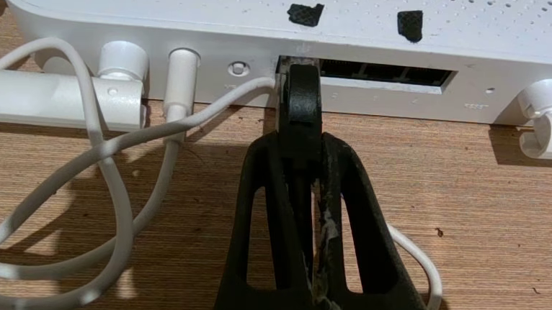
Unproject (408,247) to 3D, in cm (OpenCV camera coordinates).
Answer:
(3.8, 2.7, 13.6)

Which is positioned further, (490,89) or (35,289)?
(490,89)

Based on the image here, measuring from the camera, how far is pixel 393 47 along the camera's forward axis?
0.430 feet

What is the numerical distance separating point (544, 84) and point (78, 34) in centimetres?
13.5

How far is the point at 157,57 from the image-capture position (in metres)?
0.131

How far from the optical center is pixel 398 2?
13.8 cm

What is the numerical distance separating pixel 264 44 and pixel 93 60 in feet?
0.162

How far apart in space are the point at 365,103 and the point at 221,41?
0.174 feet

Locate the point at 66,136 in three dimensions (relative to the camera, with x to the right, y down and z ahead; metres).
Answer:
(-0.063, -0.006, 0.139)

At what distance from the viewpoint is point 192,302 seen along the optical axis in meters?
0.119

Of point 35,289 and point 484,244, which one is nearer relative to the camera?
point 35,289

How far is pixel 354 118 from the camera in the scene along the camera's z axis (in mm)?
159

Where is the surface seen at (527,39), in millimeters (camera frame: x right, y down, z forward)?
(73, -34, 140)

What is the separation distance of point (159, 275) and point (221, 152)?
42mm

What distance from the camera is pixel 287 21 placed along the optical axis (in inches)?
5.07

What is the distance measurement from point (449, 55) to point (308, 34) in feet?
0.132

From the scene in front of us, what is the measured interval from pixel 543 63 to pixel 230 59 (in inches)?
3.52

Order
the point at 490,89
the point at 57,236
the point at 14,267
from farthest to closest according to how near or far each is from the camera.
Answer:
1. the point at 490,89
2. the point at 57,236
3. the point at 14,267

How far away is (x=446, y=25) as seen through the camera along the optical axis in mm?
137

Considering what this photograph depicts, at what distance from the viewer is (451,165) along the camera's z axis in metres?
0.155

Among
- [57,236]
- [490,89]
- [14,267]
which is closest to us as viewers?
[14,267]

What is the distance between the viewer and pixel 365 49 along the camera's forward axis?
0.131 metres
